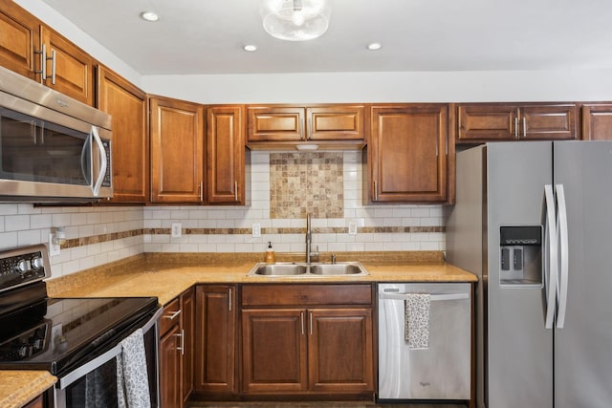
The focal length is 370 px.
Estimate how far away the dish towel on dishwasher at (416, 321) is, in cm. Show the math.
Endpoints: (417, 293), (417, 350)
True size ≈ 36.8 cm
Size in pixels = 350 - 293 = 57 px
Depth = focal length · true size / size in pixels = 370 · 36.8 / 57 = 238.9 cm
